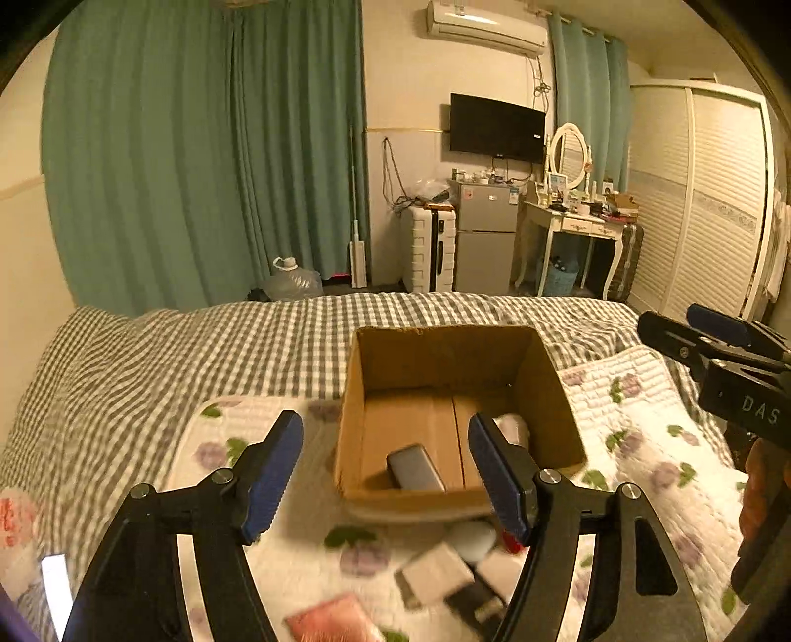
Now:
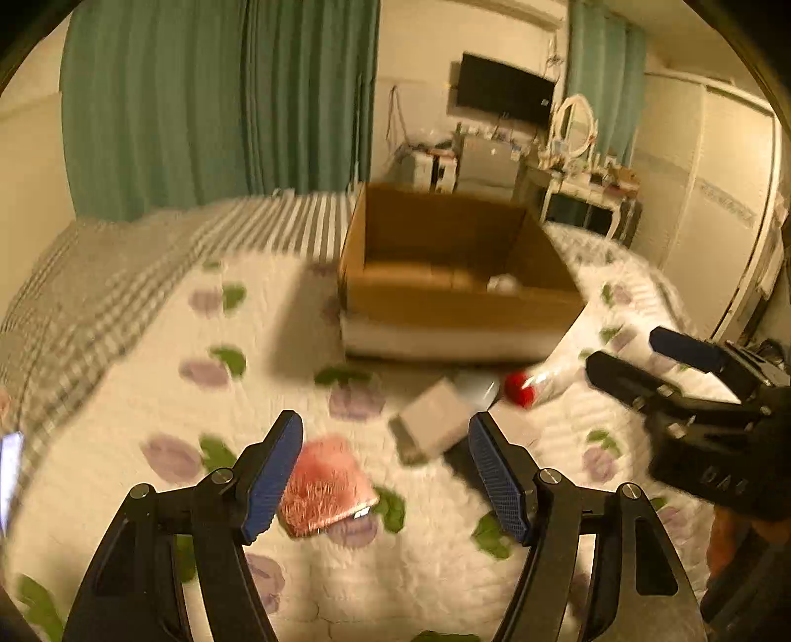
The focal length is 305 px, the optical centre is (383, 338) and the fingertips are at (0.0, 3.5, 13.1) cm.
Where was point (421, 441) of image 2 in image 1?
[422, 597]
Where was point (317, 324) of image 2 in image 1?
[323, 481]
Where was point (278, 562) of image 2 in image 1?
out of view
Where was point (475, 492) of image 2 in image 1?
[470, 627]
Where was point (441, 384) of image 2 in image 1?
[439, 547]
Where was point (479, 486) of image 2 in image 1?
[473, 623]
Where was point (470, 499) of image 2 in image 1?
[465, 632]
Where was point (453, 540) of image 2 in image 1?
out of view
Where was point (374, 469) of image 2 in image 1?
[382, 616]
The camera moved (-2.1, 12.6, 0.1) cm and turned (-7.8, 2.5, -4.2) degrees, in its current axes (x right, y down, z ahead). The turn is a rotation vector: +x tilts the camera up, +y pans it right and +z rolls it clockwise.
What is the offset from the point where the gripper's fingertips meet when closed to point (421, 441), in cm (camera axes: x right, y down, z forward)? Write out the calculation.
In image 1: (422, 597)
Lens distortion: too large to triangulate
Estimated depth ≈ 23.5 cm
Right of the camera ≈ 3.1 cm
Down from the camera ≈ 8.4 cm
From the fingertips = (right, down, depth) − fingertips = (3.1, 8.4, 23.5) − (0.0, 3.5, 13.1) = (3.1, 4.9, 10.4) cm
Between the fingers? no
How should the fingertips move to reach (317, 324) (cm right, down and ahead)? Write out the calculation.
In image 1: (323, 481)
Lens distortion: too large to triangulate
Estimated depth ≈ 32.3 cm
Right of the camera = (x − centre x) × depth ÷ focal length = (317 − 383) × 32.3 ÷ 305 = -7.0 cm
Down from the camera = (y − centre y) × depth ÷ focal length = (324 − 338) × 32.3 ÷ 305 = -1.5 cm
From the fingertips = (right, down, depth) − fingertips = (-7.0, -1.5, 32.3) − (0.0, 3.5, 13.1) = (-7.0, -5.0, 19.2) cm
Between the fingers? no
